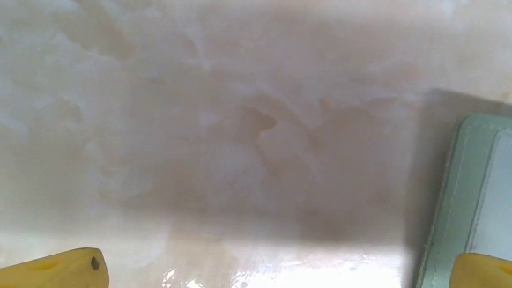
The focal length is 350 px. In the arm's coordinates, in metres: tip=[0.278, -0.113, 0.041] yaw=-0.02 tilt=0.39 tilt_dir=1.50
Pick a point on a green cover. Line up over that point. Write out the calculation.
Green cover: pixel (472, 145)
Spot straight below the gripper: (277, 231)
Error right in the picture ≈ 0.068 m
Error up in the picture ≈ 0.032 m
Picture right, in the arm's axes = (cos(yaw), sin(yaw)) = (cos(-0.02), sin(-0.02)) = (1.000, -0.020)
Picture up, in the arm's axes = (-sin(yaw), cos(yaw)) = (0.020, 1.000)
Move = error right × picture right + error up × picture up = 0.068 × (1.000, -0.020) + 0.032 × (0.020, 1.000) = (0.069, 0.031) m
Goal = tip + move = (0.278, -0.113) + (0.069, 0.031) = (0.347, -0.082) m
Length of the move = √(0.069² + 0.031²) = 0.076 m
Lined up to begin with (within 0.02 m)? 0.076 ≥ 0.02, so no
